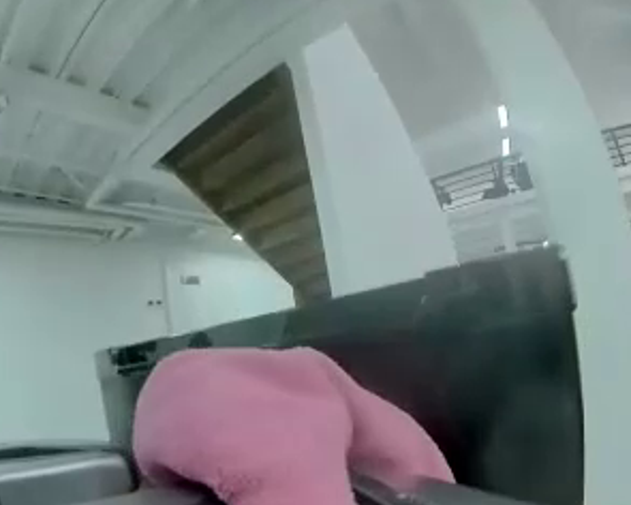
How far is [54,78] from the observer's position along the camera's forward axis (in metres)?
1.571

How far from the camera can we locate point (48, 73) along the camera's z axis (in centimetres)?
152.1

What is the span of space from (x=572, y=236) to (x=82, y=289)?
12.184 ft

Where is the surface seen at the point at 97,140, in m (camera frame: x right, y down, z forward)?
(-1.688, -0.935, 2.233)

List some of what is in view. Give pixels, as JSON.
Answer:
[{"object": "cloth", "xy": [266, 452]}, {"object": "fridge", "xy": [482, 341]}]

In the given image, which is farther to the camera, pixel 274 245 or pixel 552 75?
pixel 274 245

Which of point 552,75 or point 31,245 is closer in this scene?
point 552,75

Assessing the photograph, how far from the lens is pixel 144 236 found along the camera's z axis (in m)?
3.625

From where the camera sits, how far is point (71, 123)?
1963 millimetres

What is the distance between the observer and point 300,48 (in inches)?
64.38

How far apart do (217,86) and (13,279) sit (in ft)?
8.253

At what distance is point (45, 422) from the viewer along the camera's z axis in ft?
6.872

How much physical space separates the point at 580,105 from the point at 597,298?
549mm

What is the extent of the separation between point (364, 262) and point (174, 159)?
5.923 feet

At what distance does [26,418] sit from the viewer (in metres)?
1.970

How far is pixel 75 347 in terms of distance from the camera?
101.60 inches

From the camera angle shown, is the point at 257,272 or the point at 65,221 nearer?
the point at 65,221

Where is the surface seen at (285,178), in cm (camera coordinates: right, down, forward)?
(-23.8, -59.7, 260.0)
